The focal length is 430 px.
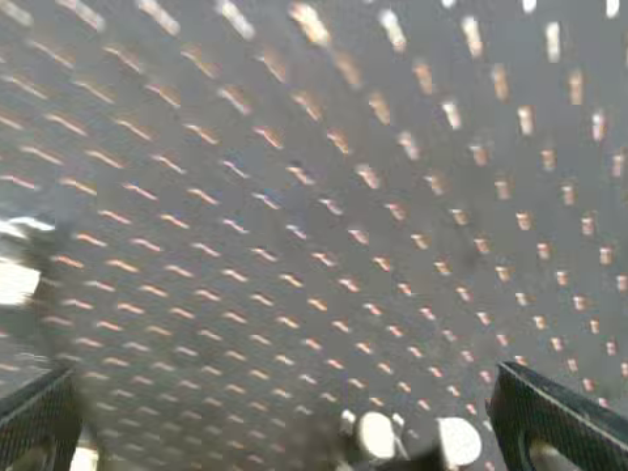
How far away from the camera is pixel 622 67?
13.9 cm

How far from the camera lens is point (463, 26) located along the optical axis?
0.131 metres

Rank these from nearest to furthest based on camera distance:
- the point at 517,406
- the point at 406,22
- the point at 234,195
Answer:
1. the point at 517,406
2. the point at 406,22
3. the point at 234,195

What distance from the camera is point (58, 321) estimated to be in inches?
7.07

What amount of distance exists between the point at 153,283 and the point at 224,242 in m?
0.037

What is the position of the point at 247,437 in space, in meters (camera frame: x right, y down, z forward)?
(-0.035, 0.107, 0.222)

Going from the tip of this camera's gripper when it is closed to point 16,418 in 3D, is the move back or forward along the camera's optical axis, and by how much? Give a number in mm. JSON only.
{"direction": "back", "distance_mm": 22}

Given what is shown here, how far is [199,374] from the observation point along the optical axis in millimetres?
198

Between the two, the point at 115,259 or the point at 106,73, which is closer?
the point at 106,73

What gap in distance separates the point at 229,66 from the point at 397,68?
5.3cm

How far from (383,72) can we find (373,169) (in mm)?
32

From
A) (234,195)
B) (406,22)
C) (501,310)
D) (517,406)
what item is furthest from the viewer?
(501,310)

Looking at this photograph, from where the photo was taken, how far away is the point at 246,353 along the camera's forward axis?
19.2cm

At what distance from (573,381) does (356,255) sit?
0.403 feet

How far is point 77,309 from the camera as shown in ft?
0.579

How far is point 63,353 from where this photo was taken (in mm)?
189

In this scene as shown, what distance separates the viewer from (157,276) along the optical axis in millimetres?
169

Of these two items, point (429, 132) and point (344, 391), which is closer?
point (429, 132)

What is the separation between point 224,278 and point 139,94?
0.076 meters

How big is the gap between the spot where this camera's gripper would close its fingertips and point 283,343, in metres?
0.094

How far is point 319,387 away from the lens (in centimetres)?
20.4

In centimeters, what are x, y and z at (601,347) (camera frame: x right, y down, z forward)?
(12.3, 4.8, 19.2)

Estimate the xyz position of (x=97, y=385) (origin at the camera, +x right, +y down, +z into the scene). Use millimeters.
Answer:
(-107, 74, 199)

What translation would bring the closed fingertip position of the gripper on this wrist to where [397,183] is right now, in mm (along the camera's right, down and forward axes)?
(38, -54, 59)

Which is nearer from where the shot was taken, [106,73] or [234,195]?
[106,73]

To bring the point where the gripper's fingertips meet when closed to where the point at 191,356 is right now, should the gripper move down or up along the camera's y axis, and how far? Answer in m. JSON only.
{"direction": "down", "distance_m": 0.020}
